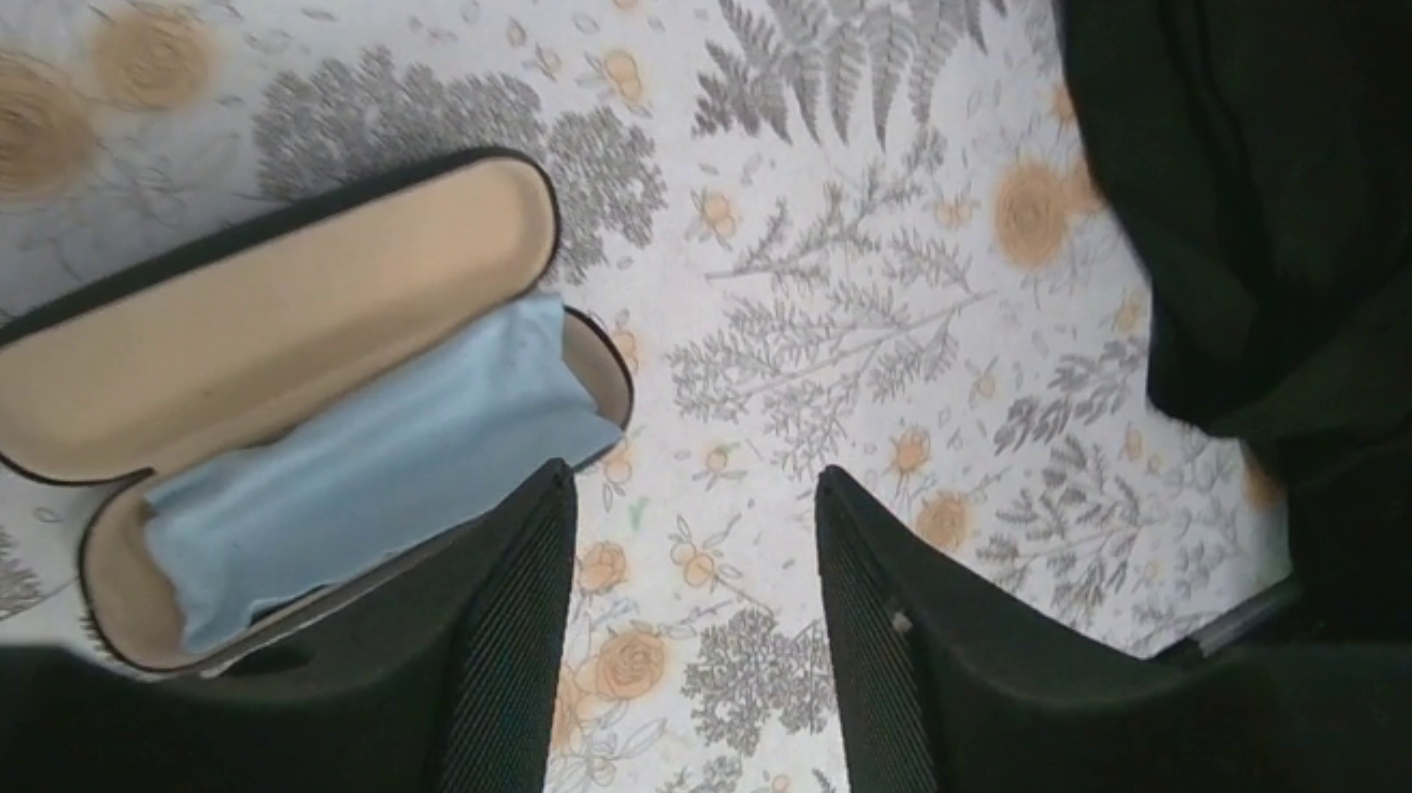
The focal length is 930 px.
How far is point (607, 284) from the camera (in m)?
0.324
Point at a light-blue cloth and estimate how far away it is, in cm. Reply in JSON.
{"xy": [293, 512], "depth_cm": 26.7}
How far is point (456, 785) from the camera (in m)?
0.076
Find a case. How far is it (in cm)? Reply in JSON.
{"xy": [173, 364], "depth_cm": 26.8}
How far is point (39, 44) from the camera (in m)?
0.247
